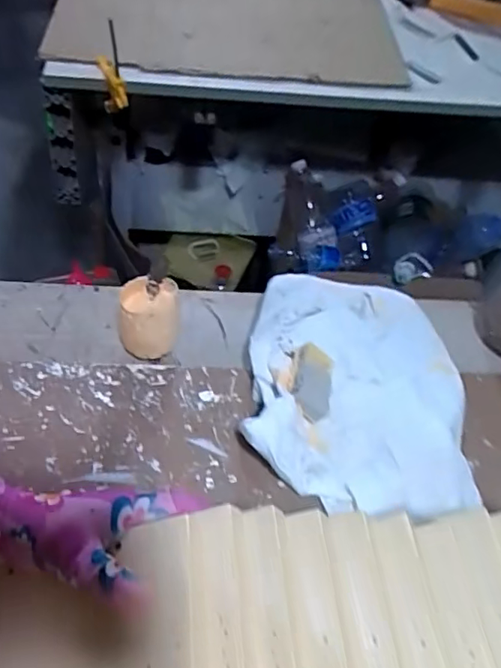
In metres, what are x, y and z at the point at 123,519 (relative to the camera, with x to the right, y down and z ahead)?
(-0.079, 0.117, 0.307)

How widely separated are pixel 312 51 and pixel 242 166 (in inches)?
11.71

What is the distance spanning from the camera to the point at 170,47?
3.869 feet

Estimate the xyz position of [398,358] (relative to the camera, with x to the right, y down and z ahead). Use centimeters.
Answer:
(14.0, 3.1, 55.6)

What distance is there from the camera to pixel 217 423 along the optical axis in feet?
1.624

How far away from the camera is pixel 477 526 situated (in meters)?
0.330

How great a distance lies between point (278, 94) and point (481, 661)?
948mm

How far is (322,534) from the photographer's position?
1.018 ft

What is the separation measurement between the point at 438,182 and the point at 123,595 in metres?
1.540

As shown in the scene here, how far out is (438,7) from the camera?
1.306 metres

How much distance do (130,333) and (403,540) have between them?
0.974ft

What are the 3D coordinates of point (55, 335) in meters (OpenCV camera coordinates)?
(-0.208, 0.004, 0.541)

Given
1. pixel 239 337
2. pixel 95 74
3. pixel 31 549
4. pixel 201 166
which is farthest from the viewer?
pixel 201 166

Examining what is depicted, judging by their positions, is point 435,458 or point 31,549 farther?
point 435,458

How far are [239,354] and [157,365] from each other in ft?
0.298

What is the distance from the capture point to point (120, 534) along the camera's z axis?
0.303 m

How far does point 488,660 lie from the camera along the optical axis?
0.278 meters

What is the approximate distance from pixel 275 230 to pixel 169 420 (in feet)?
3.896

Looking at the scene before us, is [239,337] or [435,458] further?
[239,337]

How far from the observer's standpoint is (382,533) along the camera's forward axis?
31.4 cm

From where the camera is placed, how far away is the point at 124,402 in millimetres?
494

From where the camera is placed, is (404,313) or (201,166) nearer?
(404,313)

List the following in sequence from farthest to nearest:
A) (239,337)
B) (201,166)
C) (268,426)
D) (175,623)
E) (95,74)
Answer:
(201,166) → (95,74) → (239,337) → (268,426) → (175,623)
